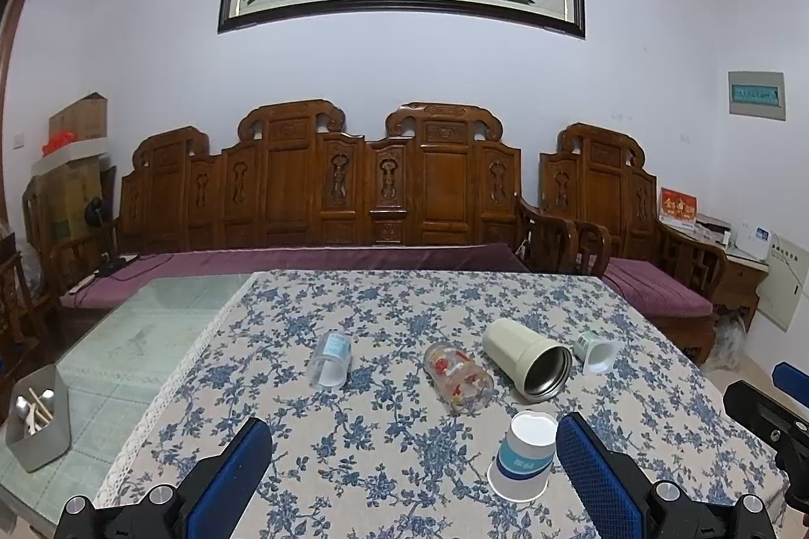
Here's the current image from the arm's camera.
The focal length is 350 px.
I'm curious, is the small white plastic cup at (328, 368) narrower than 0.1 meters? yes
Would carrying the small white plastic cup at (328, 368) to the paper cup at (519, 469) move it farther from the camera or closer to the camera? closer
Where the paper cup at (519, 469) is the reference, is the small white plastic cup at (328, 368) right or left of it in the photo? left
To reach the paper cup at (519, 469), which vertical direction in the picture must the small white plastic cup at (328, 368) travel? down
